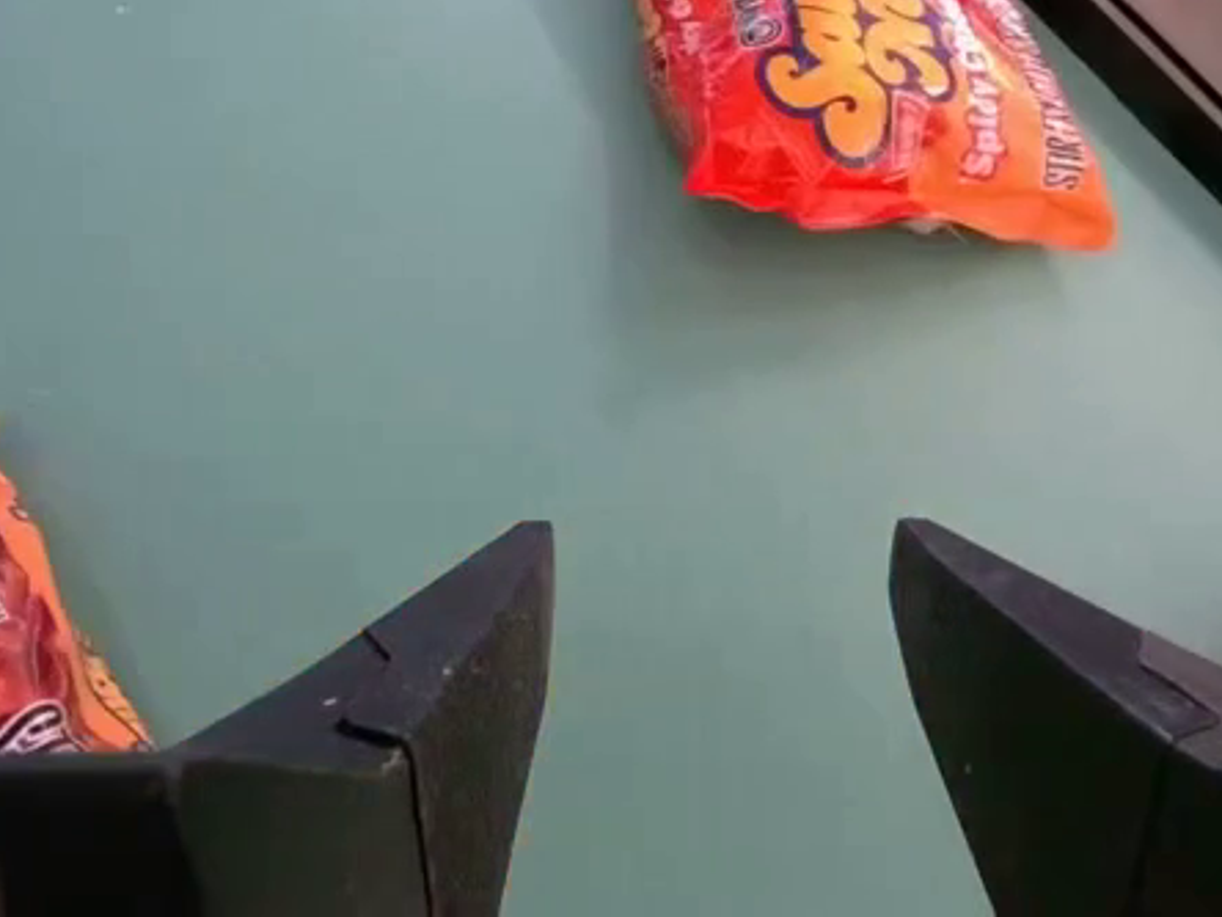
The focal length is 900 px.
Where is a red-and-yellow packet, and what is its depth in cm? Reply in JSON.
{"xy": [851, 78], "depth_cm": 21.2}
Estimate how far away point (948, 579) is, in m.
0.09
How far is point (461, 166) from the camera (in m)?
0.22
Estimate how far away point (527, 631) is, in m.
0.09
